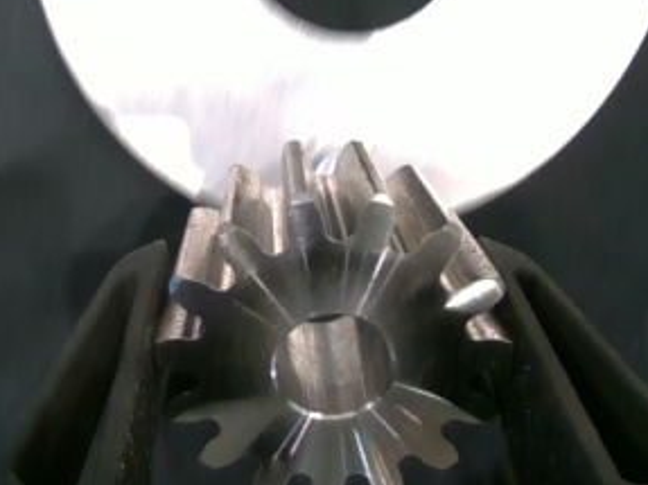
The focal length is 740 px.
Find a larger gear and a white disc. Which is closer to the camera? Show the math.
Larger gear: pixel (335, 283), depth ~ 10.0 cm
White disc: pixel (463, 86), depth ~ 16.4 cm
Depths: 10.0 < 16.4
Closer to the camera: larger gear
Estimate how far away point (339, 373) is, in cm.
11.0
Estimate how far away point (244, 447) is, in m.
0.11
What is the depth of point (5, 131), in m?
0.18
